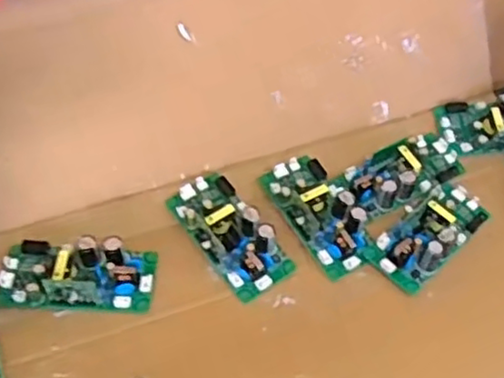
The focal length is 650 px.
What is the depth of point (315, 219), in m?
0.545
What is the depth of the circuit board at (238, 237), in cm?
54.0
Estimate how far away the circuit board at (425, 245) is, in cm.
55.2
